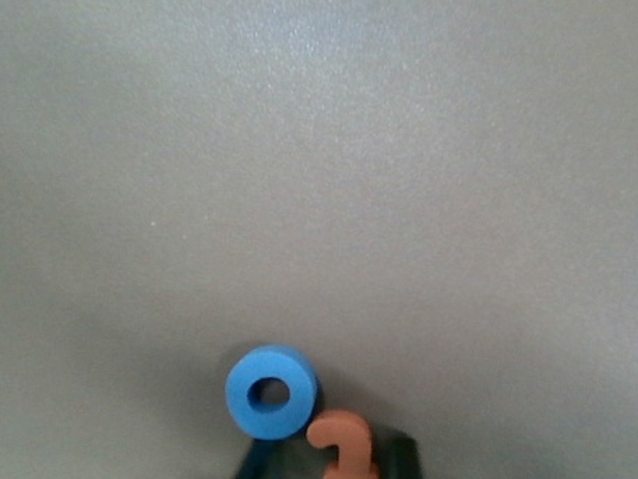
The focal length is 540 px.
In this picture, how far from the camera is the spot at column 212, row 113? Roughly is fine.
The spot at column 212, row 113 is at a depth of 16 cm.
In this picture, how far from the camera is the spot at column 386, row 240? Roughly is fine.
The spot at column 386, row 240 is at a depth of 15 cm.
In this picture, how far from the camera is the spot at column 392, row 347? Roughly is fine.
The spot at column 392, row 347 is at a depth of 15 cm.
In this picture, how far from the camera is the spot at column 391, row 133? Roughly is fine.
The spot at column 391, row 133 is at a depth of 15 cm.
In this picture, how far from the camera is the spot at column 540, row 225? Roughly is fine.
The spot at column 540, row 225 is at a depth of 15 cm.
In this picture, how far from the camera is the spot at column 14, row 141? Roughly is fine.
The spot at column 14, row 141 is at a depth of 16 cm.
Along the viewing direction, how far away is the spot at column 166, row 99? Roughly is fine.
The depth of the spot at column 166, row 99 is 16 cm.
